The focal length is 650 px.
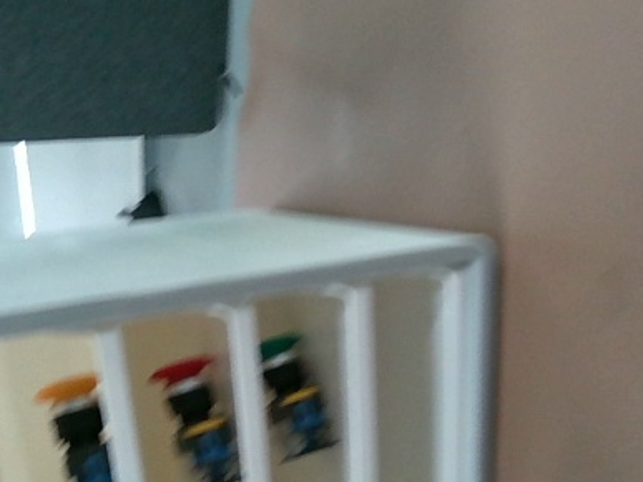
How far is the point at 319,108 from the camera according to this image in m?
0.569

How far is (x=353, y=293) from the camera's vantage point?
0.344m

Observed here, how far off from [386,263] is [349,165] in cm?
19.8

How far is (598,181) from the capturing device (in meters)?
0.318

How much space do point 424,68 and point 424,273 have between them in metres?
0.139

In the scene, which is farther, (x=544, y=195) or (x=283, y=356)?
(x=283, y=356)

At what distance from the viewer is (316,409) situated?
15.76 inches

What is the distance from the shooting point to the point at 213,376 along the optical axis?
0.380m

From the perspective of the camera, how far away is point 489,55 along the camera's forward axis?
37.9 cm

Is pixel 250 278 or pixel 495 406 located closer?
pixel 250 278

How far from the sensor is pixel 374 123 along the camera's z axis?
1.609ft

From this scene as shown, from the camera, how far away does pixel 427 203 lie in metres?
0.440

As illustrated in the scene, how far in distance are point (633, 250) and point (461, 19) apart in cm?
17.4

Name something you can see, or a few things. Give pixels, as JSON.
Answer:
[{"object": "cabinet", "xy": [221, 251]}]

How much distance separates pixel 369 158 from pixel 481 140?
0.126 metres

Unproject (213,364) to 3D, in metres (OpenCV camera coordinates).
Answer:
(-0.065, 0.074, 0.377)

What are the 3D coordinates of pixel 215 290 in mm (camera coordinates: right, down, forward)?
(-50, 23, 301)
